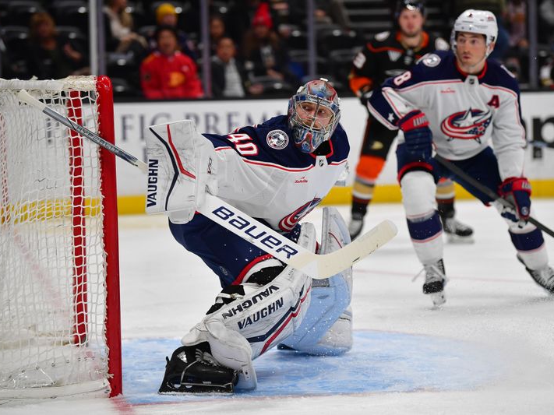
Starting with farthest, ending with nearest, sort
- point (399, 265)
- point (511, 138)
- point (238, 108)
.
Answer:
1. point (238, 108)
2. point (399, 265)
3. point (511, 138)

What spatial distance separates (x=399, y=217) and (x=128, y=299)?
501 centimetres

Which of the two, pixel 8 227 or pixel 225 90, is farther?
pixel 225 90

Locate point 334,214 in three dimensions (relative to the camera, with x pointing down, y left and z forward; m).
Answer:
(0.02, -0.17, 5.82)

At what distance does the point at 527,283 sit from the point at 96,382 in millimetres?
3792

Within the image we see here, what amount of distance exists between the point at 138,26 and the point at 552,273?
800cm

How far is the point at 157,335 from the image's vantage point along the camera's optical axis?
21.5 feet

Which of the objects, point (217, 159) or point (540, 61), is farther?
point (540, 61)

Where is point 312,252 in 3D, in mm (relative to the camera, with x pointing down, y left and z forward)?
(116, -90, 4961)

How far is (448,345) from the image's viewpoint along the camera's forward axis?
6.10 metres

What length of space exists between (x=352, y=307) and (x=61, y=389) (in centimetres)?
270

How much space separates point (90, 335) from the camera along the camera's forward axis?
5.23m

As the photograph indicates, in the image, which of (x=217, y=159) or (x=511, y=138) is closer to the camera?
(x=217, y=159)

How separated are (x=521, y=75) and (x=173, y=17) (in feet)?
9.82

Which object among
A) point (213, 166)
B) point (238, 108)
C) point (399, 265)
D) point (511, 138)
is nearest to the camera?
point (213, 166)

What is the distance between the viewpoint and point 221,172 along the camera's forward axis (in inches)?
201

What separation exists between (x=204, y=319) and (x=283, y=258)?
322 millimetres

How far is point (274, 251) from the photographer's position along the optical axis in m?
4.79

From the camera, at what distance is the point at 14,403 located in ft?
15.7

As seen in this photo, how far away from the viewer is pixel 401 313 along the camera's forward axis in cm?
720

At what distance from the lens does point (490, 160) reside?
7.91 m

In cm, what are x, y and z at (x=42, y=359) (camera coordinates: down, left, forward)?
(40, 62, 508)

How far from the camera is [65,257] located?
5.19m
